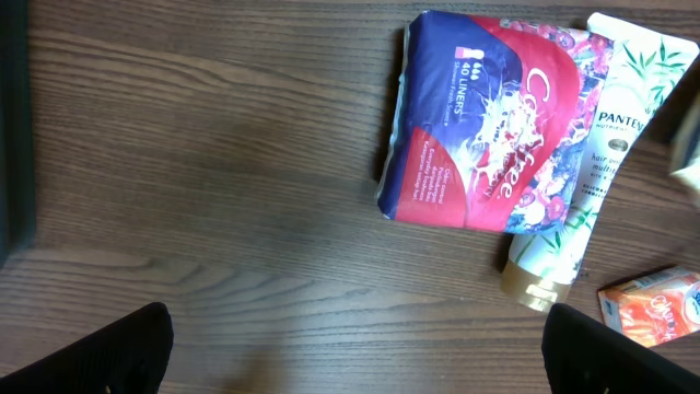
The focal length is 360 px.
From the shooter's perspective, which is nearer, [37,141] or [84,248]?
[37,141]

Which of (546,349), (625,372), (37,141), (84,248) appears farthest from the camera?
(84,248)

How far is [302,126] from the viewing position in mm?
270

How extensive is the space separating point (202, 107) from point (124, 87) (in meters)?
0.058

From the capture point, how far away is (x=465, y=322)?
0.320 metres

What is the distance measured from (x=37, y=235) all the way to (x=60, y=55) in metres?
0.144

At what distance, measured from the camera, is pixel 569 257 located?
0.248m

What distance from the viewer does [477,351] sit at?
329 millimetres

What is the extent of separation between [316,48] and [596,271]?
0.304 metres

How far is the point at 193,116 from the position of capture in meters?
0.264

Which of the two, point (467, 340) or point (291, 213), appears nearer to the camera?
point (291, 213)

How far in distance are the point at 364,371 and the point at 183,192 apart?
0.742ft

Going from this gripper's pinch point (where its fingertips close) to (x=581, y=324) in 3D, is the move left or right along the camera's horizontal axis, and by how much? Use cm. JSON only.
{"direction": "right", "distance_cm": 5.1}

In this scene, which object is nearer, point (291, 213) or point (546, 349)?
point (546, 349)

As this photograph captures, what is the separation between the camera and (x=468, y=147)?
8.63 inches

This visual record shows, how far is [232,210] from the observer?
28.4cm

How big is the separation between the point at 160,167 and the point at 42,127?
8.8 cm

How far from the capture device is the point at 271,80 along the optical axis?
0.260 metres

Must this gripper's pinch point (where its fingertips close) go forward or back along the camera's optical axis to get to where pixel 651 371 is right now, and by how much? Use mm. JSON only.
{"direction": "back", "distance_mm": 35}

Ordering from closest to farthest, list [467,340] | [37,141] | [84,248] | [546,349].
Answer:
[546,349]
[37,141]
[84,248]
[467,340]

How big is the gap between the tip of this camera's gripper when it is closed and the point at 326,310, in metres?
0.226

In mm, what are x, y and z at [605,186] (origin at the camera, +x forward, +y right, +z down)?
(235, 170, -8)

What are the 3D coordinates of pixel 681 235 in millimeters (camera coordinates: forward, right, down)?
(307, 289, 33)

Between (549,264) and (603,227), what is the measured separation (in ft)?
0.296

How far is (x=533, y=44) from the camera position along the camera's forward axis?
20.7 centimetres

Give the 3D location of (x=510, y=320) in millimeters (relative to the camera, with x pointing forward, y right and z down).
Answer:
(321, 145, 111)

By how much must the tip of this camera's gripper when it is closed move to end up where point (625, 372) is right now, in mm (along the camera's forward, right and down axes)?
(-33, 50, -3)
